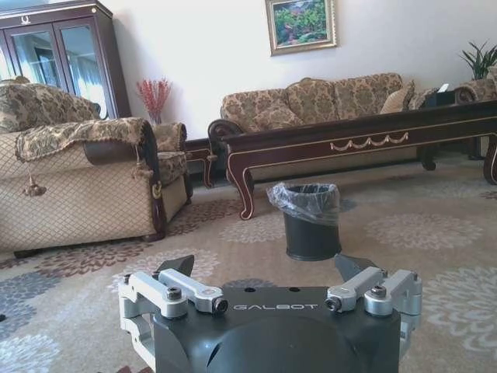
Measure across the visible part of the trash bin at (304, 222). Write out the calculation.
Physical span: about 32.2 cm
Edge pixels: (303, 184), (305, 260)
Span in the image = sqrt((305 - 303)^2 + (260 - 184)^2) = 76 px
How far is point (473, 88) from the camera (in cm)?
254.5
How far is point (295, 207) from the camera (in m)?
1.168
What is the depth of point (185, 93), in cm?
374.9
